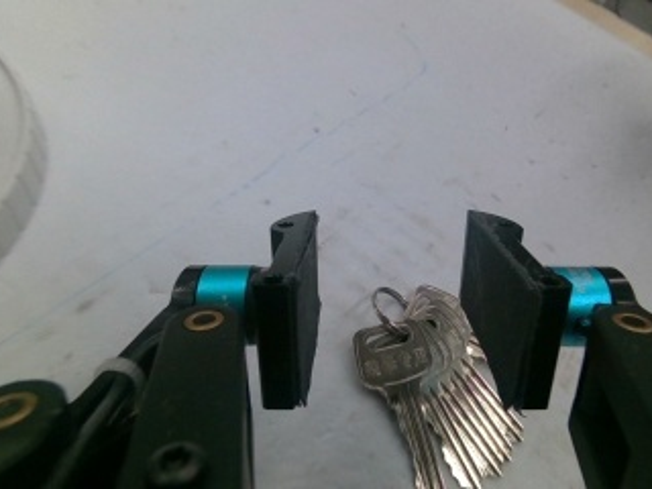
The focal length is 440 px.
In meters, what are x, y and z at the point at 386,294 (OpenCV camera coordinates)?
(0.022, 0.018, 0.159)

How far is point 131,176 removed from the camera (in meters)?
0.166

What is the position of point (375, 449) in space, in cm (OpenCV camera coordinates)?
(1.5, 6.0, 12.8)

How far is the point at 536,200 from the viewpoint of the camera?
8.19 inches

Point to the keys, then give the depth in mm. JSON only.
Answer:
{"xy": [428, 382], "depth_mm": 141}

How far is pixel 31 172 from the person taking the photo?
14.9cm

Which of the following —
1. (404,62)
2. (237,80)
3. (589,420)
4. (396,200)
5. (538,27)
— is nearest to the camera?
(589,420)

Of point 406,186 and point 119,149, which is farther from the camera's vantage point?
point 406,186

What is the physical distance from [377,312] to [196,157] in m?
0.093

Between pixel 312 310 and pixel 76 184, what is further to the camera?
pixel 76 184

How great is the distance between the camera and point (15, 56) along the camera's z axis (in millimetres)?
187

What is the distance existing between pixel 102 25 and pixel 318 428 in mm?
203

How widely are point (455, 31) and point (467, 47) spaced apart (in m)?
0.017

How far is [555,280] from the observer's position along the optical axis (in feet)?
0.241

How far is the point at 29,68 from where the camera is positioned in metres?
0.185

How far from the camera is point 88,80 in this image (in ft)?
0.618

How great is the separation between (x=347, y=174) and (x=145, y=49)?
11.1 centimetres

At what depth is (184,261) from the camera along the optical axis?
0.150 metres
